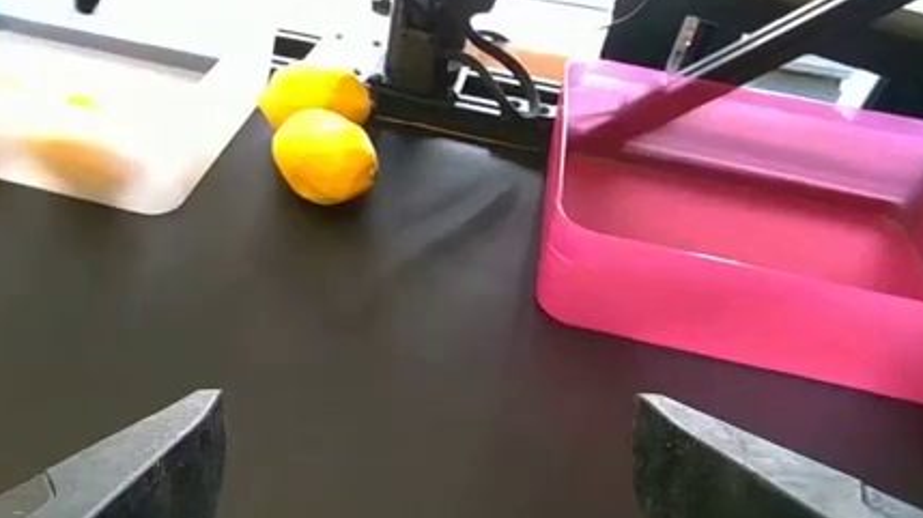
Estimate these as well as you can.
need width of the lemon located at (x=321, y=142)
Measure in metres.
0.060 metres

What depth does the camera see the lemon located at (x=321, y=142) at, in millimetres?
393 millimetres

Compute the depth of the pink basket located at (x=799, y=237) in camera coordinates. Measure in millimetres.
442 millimetres

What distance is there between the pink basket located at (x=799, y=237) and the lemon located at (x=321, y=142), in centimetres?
31.0 centimetres

